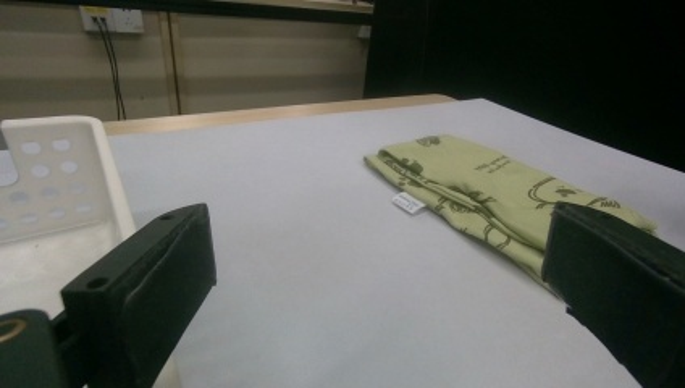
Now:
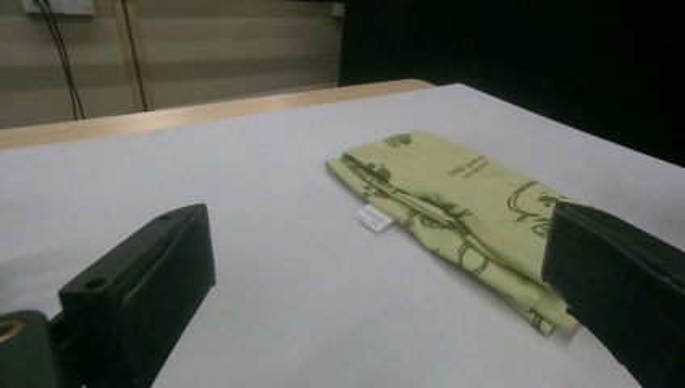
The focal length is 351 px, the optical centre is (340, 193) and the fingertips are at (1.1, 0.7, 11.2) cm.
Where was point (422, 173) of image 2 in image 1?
[451, 168]
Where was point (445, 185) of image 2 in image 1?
[471, 177]
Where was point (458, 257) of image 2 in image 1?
[483, 235]
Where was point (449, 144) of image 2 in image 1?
[475, 145]
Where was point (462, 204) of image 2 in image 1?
[487, 192]
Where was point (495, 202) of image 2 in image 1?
[516, 193]
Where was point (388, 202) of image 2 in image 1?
[421, 190]
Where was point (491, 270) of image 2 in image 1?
[514, 246]
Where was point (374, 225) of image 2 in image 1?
[409, 208]
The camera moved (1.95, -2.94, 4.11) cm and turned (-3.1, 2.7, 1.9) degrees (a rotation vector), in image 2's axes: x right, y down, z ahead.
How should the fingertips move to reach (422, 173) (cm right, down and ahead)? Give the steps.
In image 1: (451, 168)
Lens distortion: small
With the camera's turn undone = (451, 168) rotated by (3.1, -2.7, -1.9) degrees = (432, 146)
Shift in y = 146 - 173 = -27 px
Pixels from centre = 146 - 193 = -47 px
Depth = (focal length * move down - pixels from centre * move ahead) / shift = (351 * (-2.94) - (-47) * 4.11) / (-27) = (-1031.94 - (-193.17)) / (-27) = -838.77 / (-27) = 31.1 cm
Right of the camera = (x - centre x) * depth / focal length = (422 - 340) * 31.1 / 351 = 7.3 cm
Down from the camera = (y - centre y) * depth / focal length = (173 - 193) * 31.1 / 351 = -1.8 cm
Offset = (right, down, depth) - fingertips = (7.3, -1.8, 31.1) - (1.1, 0.7, 11.2) = (6.2, -2.5, 19.9) cm
Between the fingers? no
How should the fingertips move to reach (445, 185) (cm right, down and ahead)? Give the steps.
In image 1: (471, 177)
Lens distortion: small
With the camera's turn undone = (471, 177) rotated by (3.1, -2.7, -1.9) degrees = (452, 154)
Shift in y = 154 - 185 = -31 px
Pixels from centre = 154 - 193 = -39 px
Depth = (focal length * move down - pixels from centre * move ahead) / shift = (351 * (-2.94) - (-39) * 4.11) / (-31) = (-1031.94 - (-160.29)) / (-31) = -871.65 / (-31) = 28.1 cm
Right of the camera = (x - centre x) * depth / focal length = (445 - 340) * 28.1 / 351 = 8.4 cm
Down from the camera = (y - centre y) * depth / focal length = (185 - 193) * 28.1 / 351 = -0.6 cm
Offset = (right, down, depth) - fingertips = (8.4, -0.6, 28.1) - (1.1, 0.7, 11.2) = (7.3, -1.3, 16.9) cm
Between the fingers? no
